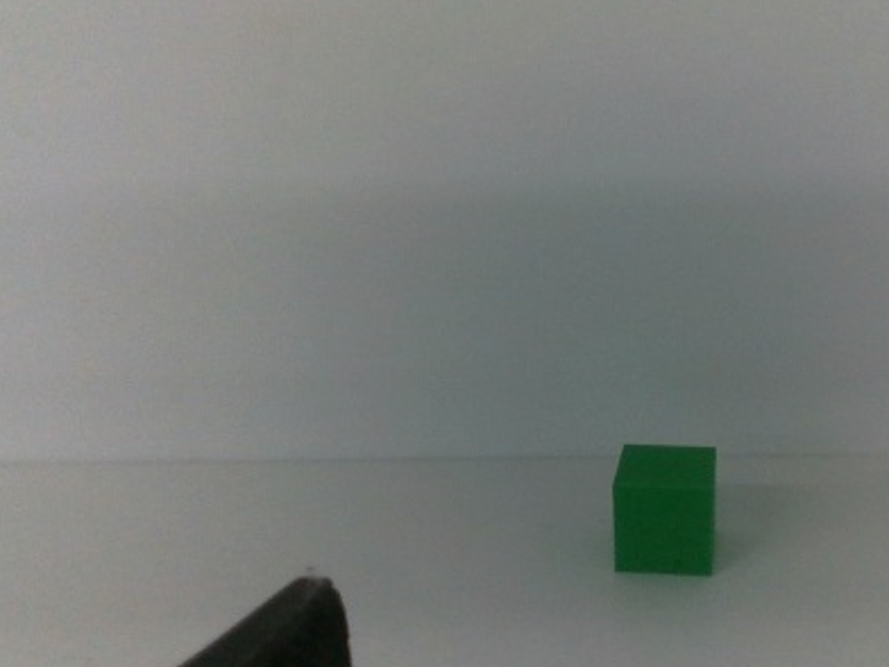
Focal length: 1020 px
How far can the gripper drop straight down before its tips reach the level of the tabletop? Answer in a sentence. The tool tip's height over the tabletop is 208 mm.
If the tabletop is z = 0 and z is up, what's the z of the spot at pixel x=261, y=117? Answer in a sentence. Relative to the tabletop, the height of the spot at pixel x=261, y=117 is 220 mm.
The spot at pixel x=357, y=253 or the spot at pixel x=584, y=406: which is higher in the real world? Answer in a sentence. The one that's higher is the spot at pixel x=357, y=253.
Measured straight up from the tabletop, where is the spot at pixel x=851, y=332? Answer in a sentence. Relative to the tabletop, the height of the spot at pixel x=851, y=332 is 84 mm.
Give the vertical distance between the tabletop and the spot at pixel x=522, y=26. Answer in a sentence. The spot at pixel x=522, y=26 is 268 mm above the tabletop.
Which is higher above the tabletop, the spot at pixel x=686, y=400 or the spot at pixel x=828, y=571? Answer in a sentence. The one that's higher is the spot at pixel x=686, y=400.
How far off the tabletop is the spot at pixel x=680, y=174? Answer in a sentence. Relative to the tabletop, the height of the spot at pixel x=680, y=174 is 184 mm.
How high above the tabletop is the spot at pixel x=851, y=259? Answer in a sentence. Measured up from the tabletop, the spot at pixel x=851, y=259 is at 131 mm.
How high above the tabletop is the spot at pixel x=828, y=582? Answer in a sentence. Relative to the tabletop, the height of the spot at pixel x=828, y=582 is 0 mm.
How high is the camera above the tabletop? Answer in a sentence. The camera is 280 mm above the tabletop.
